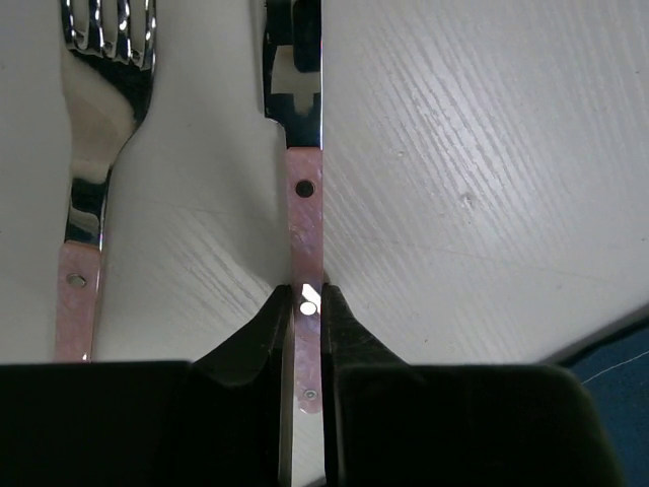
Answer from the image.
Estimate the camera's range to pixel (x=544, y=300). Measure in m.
approx. 0.163m
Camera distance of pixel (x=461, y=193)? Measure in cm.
approx. 13.7cm
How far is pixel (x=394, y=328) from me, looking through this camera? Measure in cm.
approx. 16.3cm
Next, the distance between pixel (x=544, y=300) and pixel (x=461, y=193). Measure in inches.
approx. 2.6in
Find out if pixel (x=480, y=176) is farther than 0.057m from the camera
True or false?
true
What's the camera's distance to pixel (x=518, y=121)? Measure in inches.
approx. 5.0in
